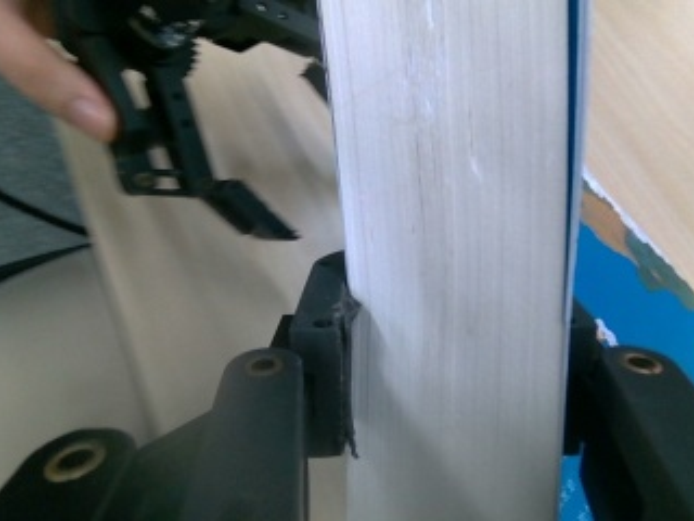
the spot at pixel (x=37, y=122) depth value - 108.0 centimetres
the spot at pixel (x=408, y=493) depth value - 8.6 centimetres
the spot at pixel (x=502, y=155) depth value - 7.3 centimetres
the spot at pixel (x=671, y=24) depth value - 33.9 centimetres
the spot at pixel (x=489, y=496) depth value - 8.1 centimetres
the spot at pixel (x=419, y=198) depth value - 7.8 centimetres
